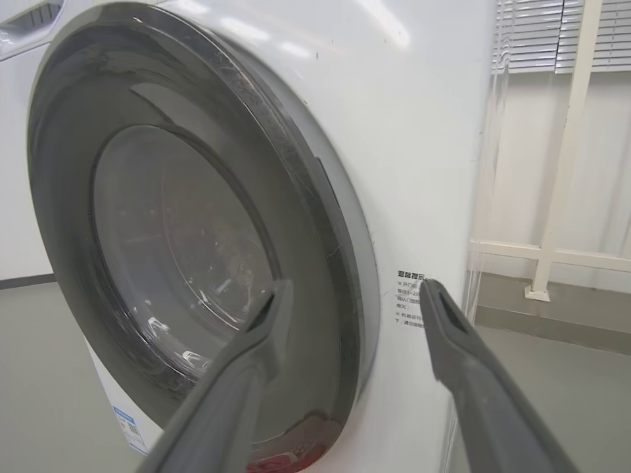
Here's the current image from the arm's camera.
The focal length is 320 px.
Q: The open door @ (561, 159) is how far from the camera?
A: The camera can't see the open door from here.
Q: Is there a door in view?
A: yes
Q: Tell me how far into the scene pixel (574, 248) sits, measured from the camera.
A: roughly 39.7 inches
